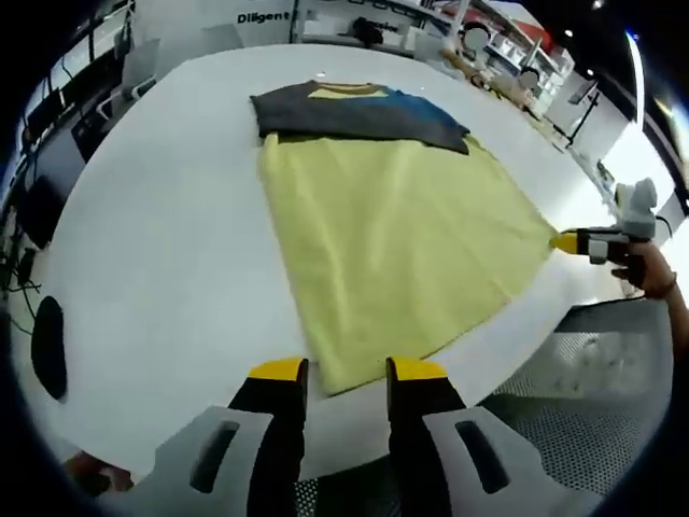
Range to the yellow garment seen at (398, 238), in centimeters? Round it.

18 centimeters.

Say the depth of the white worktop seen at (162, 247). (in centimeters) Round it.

14 centimeters.

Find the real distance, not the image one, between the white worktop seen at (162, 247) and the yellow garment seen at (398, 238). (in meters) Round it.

0.20 meters.

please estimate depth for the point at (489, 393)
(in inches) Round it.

5 inches.

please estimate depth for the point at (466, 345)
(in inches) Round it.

6 inches.

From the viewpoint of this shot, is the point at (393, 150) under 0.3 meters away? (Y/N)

Y.

